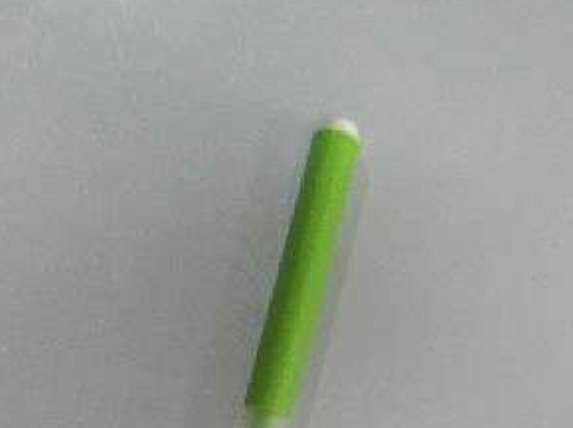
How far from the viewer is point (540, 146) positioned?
32.5cm

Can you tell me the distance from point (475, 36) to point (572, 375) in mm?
117

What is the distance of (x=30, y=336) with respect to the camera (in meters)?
0.312

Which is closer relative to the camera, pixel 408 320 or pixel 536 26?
pixel 408 320

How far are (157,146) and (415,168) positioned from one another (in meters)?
0.087

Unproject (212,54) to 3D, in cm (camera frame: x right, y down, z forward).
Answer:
(-2.6, -5.5, 33.6)

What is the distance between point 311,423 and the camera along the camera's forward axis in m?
0.304

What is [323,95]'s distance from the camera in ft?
1.087

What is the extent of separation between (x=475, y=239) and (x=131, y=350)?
11.7 centimetres

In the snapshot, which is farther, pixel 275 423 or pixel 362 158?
pixel 362 158

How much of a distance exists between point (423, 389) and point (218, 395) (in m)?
0.065

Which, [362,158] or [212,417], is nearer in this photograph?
[212,417]

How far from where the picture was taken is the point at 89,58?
13.23 inches

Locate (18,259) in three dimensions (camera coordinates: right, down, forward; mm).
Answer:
(-89, 15, 318)

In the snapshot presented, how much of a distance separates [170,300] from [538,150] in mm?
130

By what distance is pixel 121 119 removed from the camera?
1.084ft

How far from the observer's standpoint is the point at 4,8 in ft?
1.120

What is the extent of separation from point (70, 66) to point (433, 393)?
0.540 ft

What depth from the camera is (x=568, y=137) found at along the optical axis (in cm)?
32.6

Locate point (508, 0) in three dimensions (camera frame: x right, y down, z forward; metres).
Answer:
(0.075, -0.072, 0.339)

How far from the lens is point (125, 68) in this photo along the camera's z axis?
1.099ft
